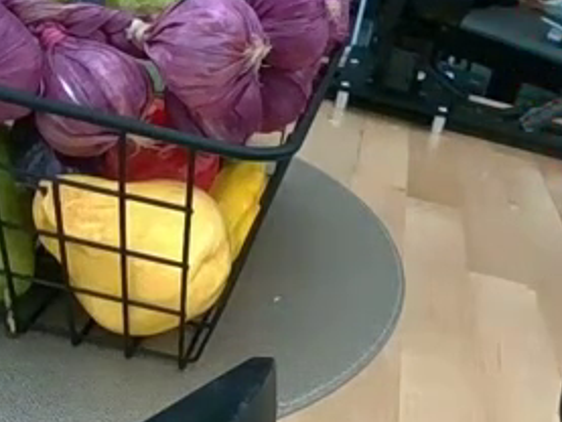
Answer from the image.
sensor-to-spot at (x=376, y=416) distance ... 0.319 meters
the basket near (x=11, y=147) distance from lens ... 0.307 meters
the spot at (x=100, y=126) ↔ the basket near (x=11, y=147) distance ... 0.059 meters
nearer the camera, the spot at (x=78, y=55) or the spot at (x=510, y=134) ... the spot at (x=78, y=55)
